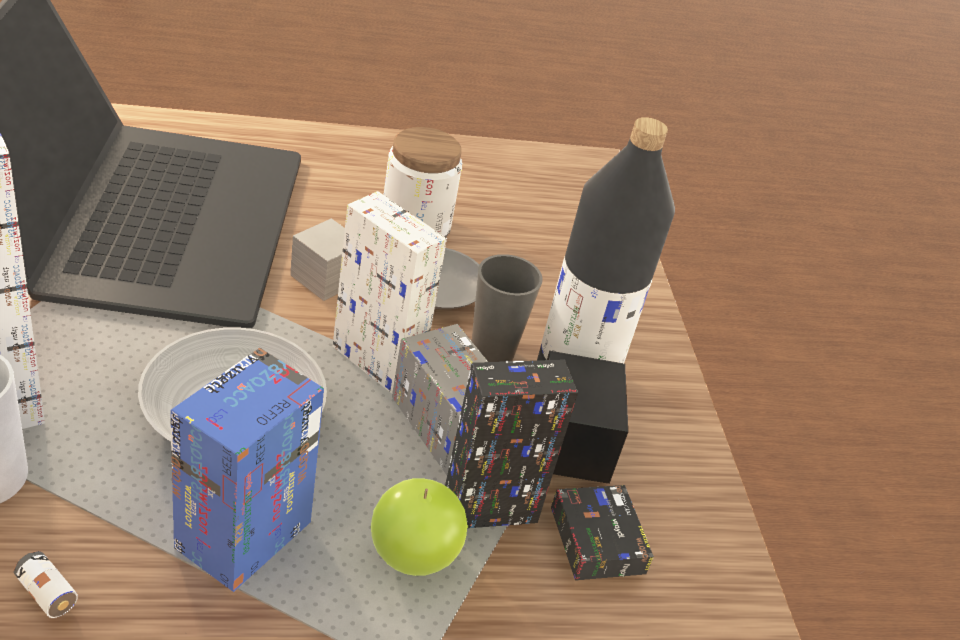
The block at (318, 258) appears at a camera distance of 45.6 inches.
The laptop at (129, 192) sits 49.2 inches from the camera.
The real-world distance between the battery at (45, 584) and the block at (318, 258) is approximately 17.7 inches.
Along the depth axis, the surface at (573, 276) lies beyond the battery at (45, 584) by 7.8 inches.
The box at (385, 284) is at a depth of 40.2 inches.
